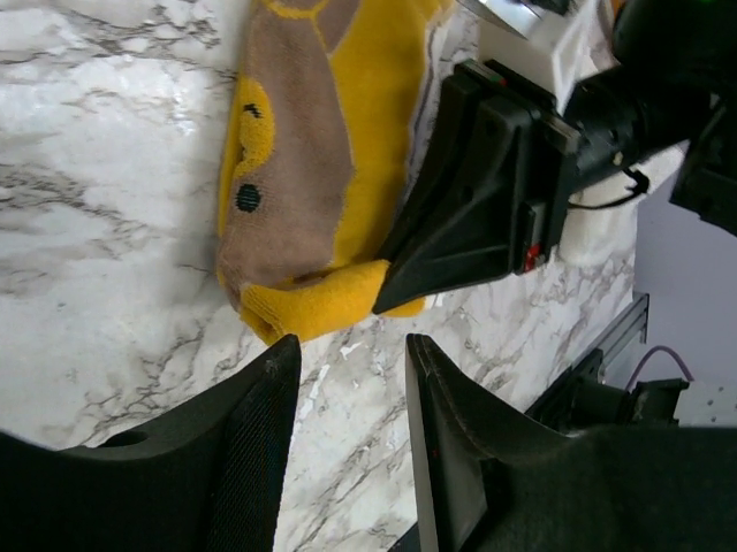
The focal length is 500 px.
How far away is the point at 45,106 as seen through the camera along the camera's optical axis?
0.582ft

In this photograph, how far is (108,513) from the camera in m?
0.048

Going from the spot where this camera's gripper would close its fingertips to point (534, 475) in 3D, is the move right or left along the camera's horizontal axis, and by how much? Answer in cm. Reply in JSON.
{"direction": "right", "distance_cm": 1.9}

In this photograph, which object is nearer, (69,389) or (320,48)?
(69,389)

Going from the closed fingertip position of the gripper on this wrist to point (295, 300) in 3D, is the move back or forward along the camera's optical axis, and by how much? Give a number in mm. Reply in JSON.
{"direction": "forward", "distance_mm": 71}

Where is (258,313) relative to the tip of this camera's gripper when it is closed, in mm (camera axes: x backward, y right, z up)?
(-70, -43, 4)

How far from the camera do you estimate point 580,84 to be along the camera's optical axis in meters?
0.256

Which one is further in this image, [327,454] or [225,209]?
[327,454]

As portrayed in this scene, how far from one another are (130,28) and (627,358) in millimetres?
805

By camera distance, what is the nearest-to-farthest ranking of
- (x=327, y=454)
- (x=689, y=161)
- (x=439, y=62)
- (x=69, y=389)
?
(x=69, y=389)
(x=689, y=161)
(x=327, y=454)
(x=439, y=62)

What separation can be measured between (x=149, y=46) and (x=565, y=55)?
170 millimetres

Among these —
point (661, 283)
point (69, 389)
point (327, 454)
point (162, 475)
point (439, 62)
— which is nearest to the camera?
point (162, 475)

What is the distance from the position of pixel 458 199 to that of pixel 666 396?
42.3 centimetres

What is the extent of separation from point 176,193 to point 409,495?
290mm

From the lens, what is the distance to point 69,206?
0.187m

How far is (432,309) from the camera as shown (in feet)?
1.224

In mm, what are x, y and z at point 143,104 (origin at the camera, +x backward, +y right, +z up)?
(-202, -90, 69)

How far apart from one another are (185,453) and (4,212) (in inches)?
6.12

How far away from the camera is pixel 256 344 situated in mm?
258

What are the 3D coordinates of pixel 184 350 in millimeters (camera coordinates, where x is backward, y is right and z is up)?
(-230, -84, -34)

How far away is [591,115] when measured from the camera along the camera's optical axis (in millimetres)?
245

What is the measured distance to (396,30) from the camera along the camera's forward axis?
0.279m

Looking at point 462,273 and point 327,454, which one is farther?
point 327,454

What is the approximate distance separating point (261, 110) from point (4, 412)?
15.6 centimetres

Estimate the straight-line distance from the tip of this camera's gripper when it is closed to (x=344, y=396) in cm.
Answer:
17.5

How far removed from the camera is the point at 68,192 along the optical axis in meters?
0.186

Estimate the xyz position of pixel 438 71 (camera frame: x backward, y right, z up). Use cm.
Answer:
(-33.8, 4.7, 13.8)
